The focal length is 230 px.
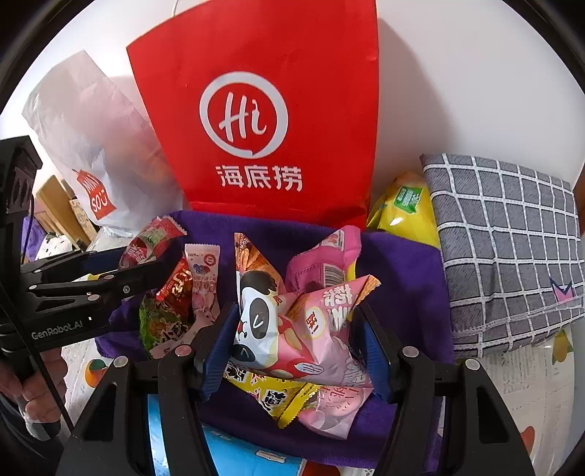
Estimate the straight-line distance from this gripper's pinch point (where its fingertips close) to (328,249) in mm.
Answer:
65

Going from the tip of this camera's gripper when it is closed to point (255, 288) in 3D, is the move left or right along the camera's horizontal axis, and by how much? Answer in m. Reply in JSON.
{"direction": "left", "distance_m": 0.020}

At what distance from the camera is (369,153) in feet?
0.562

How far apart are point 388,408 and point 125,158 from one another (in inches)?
15.34

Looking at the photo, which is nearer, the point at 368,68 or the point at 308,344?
the point at 308,344

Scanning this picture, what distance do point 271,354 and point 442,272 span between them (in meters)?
0.184

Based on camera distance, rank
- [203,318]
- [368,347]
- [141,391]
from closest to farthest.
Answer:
[141,391], [368,347], [203,318]

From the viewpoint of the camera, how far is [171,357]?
65mm

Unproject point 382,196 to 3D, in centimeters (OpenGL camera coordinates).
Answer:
(10.4, 6.4, -25.3)

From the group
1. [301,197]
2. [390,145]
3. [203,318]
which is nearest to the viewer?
[203,318]

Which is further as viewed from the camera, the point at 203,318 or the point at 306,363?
the point at 203,318

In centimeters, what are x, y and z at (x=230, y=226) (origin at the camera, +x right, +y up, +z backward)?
(-8.0, 2.8, -26.3)

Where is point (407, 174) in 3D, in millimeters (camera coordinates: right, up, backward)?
(148, 101, -265)

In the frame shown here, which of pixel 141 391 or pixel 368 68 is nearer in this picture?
pixel 141 391

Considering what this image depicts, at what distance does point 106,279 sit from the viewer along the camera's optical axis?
0.095m

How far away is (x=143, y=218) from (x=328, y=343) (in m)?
0.310

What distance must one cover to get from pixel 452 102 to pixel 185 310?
0.396 m

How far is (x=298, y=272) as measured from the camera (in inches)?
6.69

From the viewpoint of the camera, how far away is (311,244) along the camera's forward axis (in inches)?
9.48

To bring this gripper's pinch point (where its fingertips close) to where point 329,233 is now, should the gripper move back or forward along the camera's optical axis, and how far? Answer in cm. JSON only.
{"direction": "forward", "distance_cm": 10.4}

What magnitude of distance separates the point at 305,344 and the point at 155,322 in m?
0.158

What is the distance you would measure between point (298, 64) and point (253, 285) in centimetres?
15.1

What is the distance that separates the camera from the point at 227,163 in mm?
209

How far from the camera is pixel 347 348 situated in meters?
0.094

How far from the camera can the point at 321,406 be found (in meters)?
0.136

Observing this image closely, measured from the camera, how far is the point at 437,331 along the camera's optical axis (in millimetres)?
158

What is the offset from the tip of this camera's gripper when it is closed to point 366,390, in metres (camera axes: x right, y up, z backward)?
(0.050, -0.067, -0.008)
